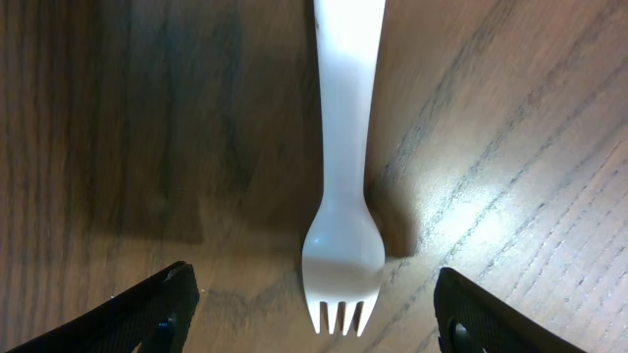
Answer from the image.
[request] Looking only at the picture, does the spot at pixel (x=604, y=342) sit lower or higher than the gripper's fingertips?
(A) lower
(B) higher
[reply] A
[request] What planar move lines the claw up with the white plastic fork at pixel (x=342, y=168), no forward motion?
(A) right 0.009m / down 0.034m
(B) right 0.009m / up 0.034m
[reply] B
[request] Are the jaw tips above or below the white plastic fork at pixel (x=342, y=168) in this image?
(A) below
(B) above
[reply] A
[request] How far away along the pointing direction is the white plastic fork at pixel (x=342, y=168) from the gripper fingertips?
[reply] 0.015m
